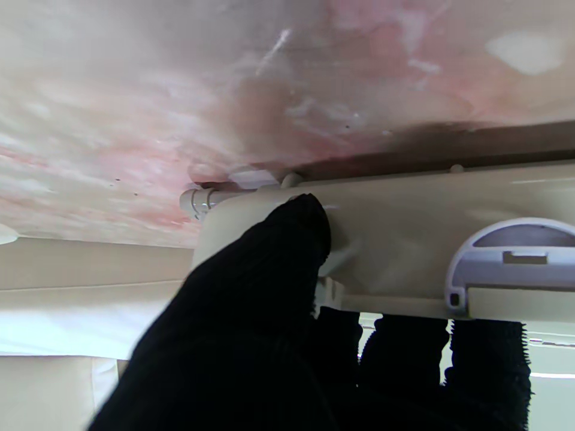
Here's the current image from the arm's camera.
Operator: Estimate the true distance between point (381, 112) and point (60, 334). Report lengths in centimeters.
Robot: 44.0 cm
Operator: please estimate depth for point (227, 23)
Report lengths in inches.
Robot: 3.7 in
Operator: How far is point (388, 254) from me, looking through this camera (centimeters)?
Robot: 11.5 cm
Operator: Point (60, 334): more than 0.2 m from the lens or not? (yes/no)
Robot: yes
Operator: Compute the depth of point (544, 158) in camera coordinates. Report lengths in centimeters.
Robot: 13.4 cm
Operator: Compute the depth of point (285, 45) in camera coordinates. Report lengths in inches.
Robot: 3.8 in
